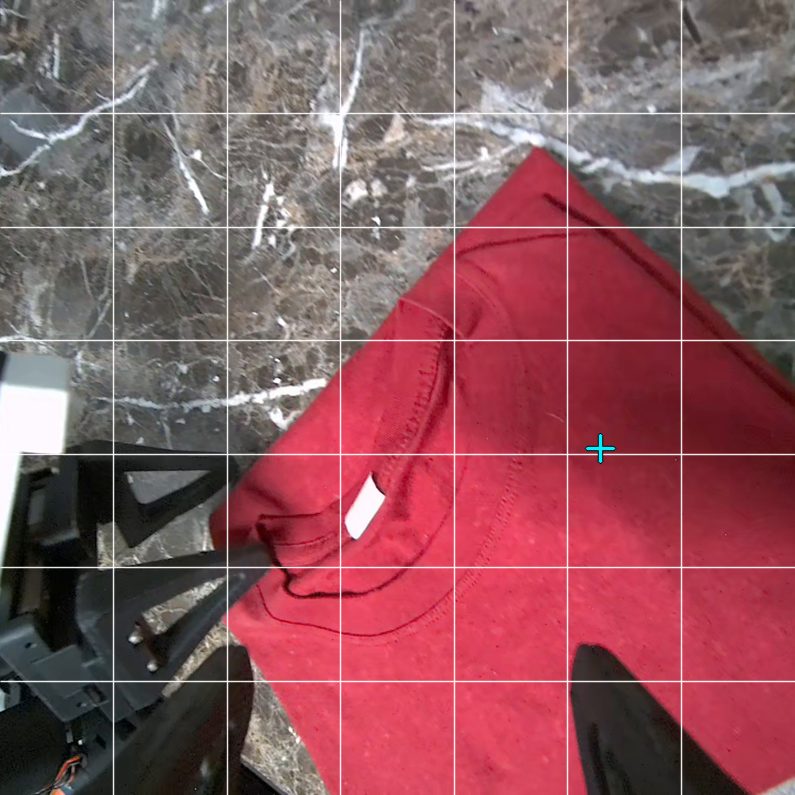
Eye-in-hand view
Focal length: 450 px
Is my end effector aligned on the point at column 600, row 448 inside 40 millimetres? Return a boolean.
False
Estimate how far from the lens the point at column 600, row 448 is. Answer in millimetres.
181 millimetres
